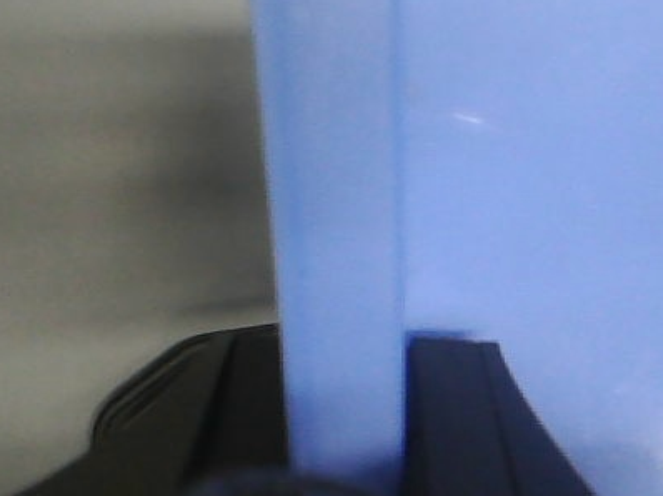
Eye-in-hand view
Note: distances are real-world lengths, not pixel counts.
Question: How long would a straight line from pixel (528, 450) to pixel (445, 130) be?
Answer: approx. 49 mm

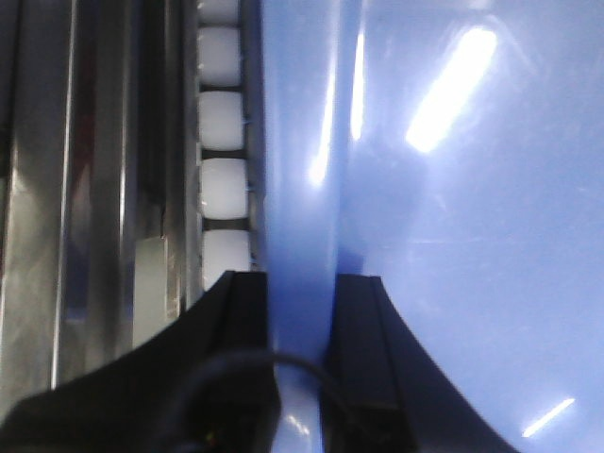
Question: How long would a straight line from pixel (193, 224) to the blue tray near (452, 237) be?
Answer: approx. 117 mm

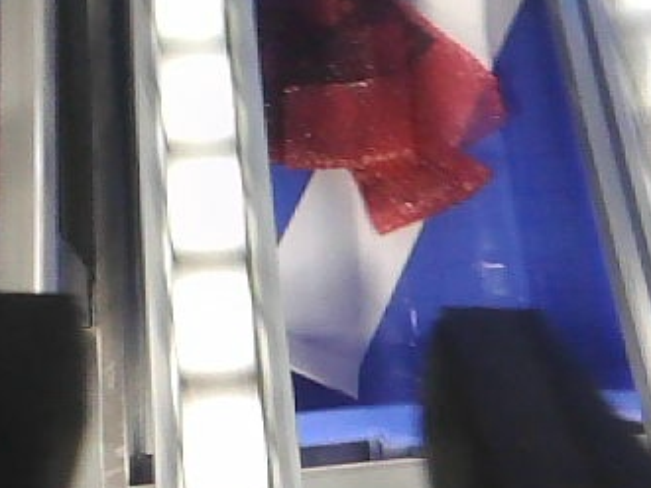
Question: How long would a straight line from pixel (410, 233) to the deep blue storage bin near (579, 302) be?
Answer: approx. 146 mm

